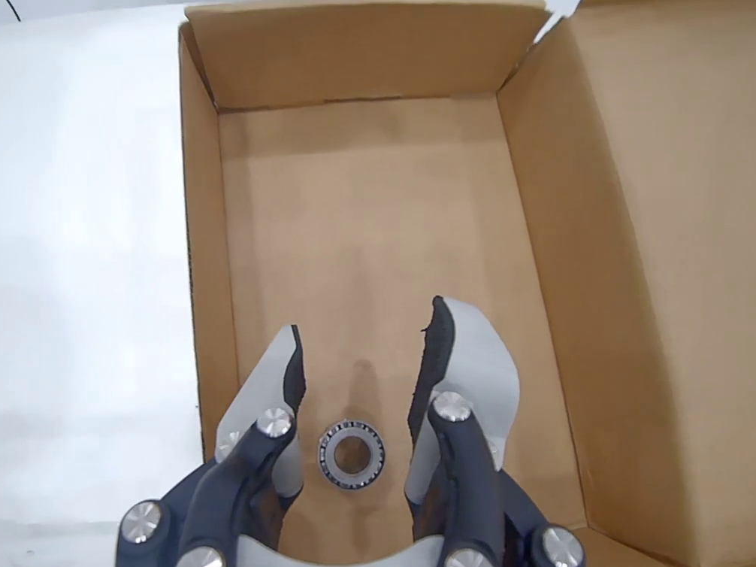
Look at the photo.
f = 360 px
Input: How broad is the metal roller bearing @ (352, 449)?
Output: 0.036 m
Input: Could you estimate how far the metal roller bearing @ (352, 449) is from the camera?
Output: 0.204 m
